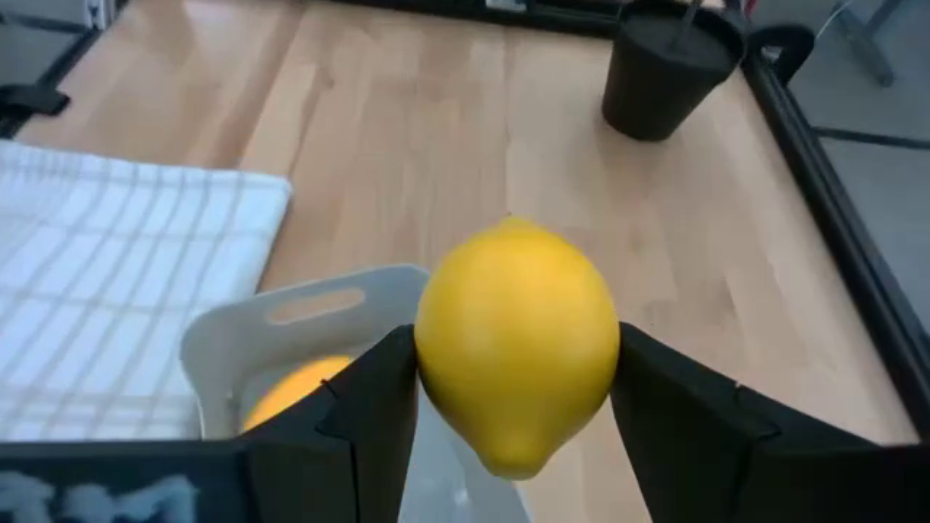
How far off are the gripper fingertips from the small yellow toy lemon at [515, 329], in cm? About 3.0 cm.
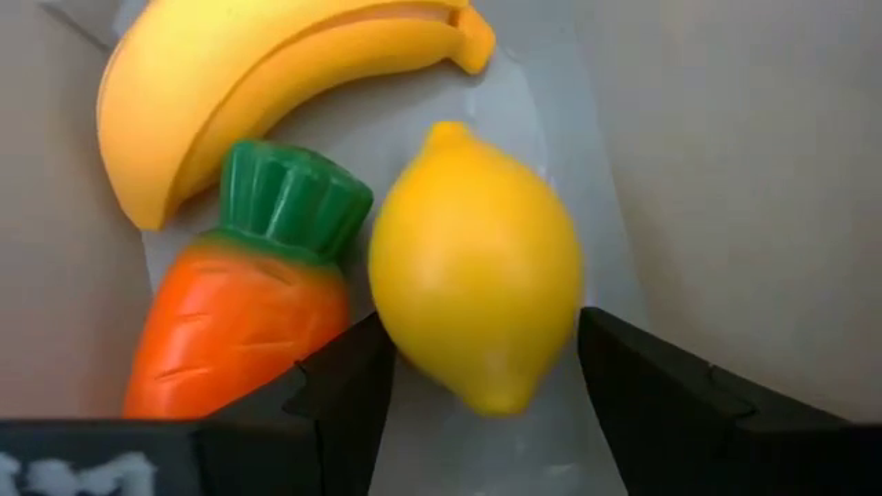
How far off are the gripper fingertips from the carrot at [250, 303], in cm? About 5.5 cm.
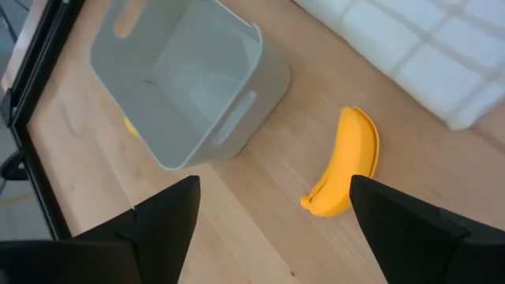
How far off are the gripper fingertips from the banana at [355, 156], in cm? About 11.2 cm.
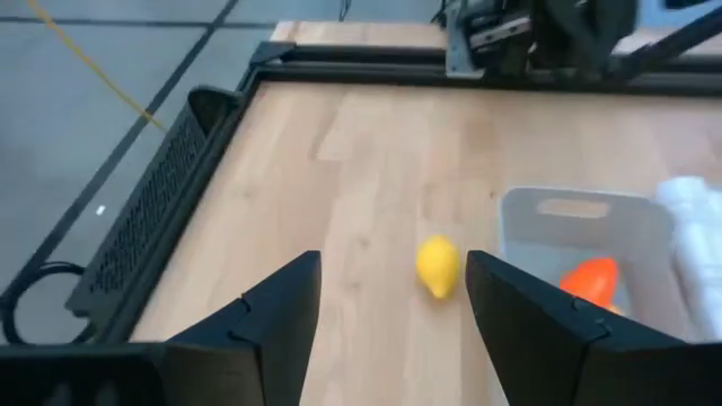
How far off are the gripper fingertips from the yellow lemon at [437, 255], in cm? About 22.5 cm.
